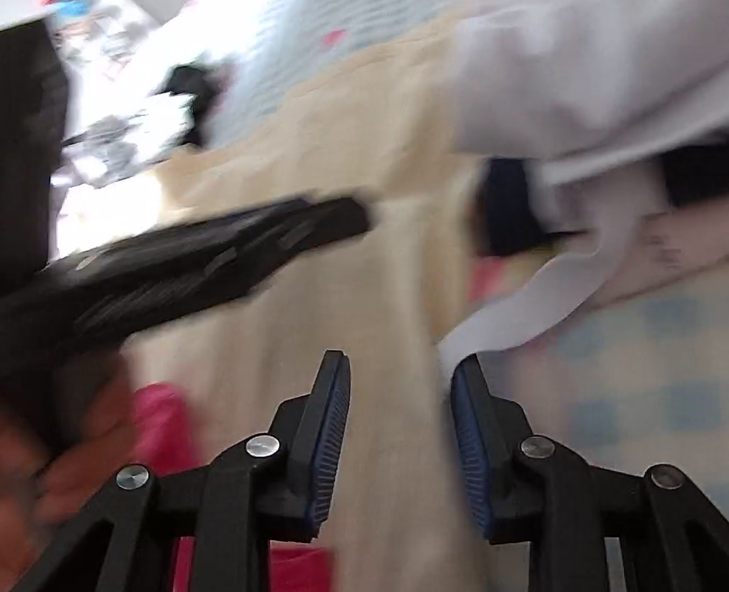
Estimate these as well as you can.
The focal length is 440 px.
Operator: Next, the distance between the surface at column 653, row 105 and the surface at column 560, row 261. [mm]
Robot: 54 mm
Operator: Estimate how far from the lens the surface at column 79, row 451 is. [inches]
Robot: 4.2 in
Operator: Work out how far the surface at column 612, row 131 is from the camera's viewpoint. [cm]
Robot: 9.7 cm
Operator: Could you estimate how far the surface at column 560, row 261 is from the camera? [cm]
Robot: 12.2 cm
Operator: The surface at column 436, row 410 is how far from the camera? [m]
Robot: 0.130 m
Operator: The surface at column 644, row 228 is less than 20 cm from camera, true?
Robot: yes
